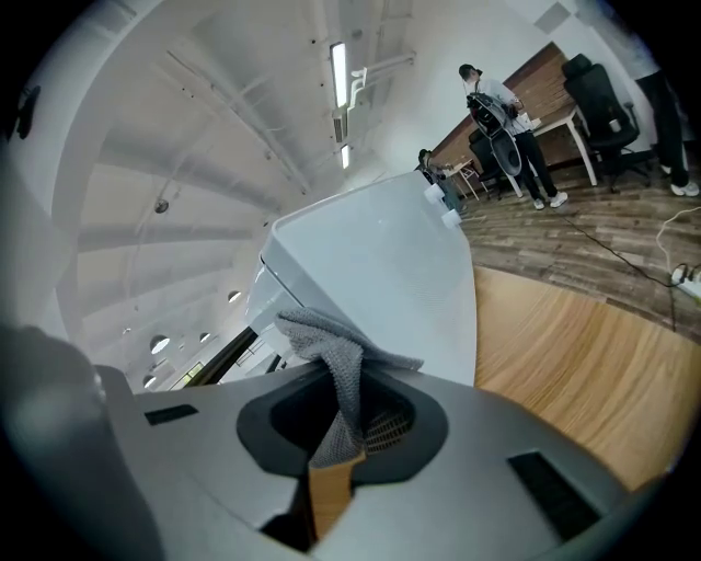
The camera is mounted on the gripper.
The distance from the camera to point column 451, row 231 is 1.1 ft.
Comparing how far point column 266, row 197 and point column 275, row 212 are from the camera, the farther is point column 275, row 212.
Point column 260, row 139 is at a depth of 7.0 ft.
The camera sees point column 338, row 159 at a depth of 16.0 ft.
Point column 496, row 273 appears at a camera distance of 0.9 ft.
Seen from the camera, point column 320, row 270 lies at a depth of 0.3 ft.
